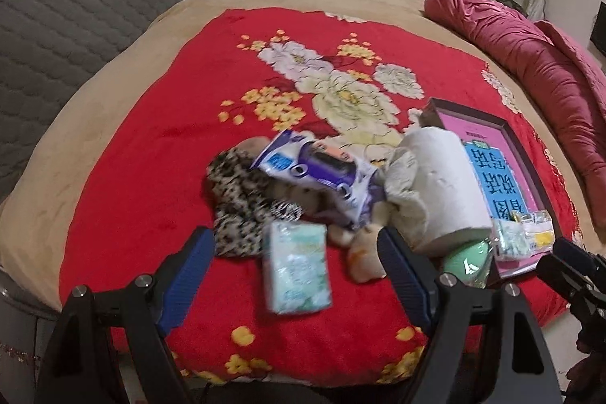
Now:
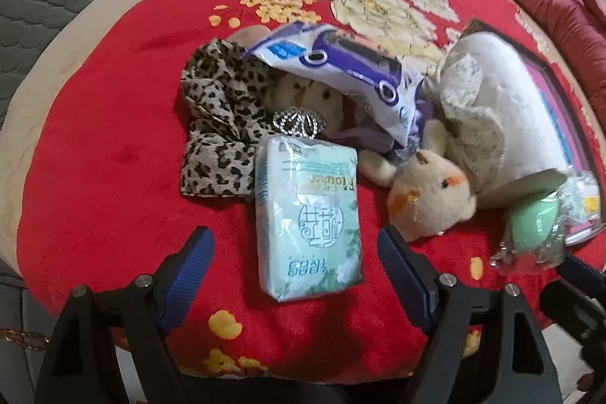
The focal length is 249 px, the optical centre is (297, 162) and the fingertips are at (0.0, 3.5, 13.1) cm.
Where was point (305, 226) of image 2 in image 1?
[293, 272]
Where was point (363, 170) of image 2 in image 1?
[330, 237]
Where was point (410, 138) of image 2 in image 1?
[362, 216]
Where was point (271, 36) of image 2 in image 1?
[270, 147]
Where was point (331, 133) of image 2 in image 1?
[310, 214]
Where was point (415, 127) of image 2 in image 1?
[366, 207]
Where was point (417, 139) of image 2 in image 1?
[368, 215]
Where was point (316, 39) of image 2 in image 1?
[300, 150]
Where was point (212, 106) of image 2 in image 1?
[232, 198]
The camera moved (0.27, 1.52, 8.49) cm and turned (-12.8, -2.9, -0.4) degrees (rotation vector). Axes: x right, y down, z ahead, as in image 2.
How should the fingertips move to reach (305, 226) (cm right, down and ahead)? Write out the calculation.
In image 1: (293, 272)
Lens distortion: too large to triangulate
Estimated depth ≈ 10.8 cm
Right of the camera = (x − centre x) × depth ÷ focal length = (305 − 297) × 10.8 ÷ 249 = 0.3 cm
Down from the camera = (y − centre y) × depth ÷ focal length = (226 − 162) × 10.8 ÷ 249 = 2.8 cm
From the fingertips = (right, down, depth) − fingertips = (0.3, 2.8, 10.8) − (0.0, 3.5, 13.1) = (0.3, -0.7, -2.3) cm
If I closed now, would that point be between the fingertips? maybe
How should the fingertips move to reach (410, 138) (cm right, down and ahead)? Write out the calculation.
In image 1: (362, 216)
Lens distortion: too large to triangulate
Estimated depth ≈ 13.9 cm
Right of the camera ≈ 6.9 cm
Down from the camera ≈ -1.4 cm
From the fingertips = (right, down, depth) − fingertips = (6.9, -1.4, 13.9) − (0.0, 3.5, 13.1) = (6.9, -4.9, 0.8) cm
If I closed now, would that point be between the fingertips? no
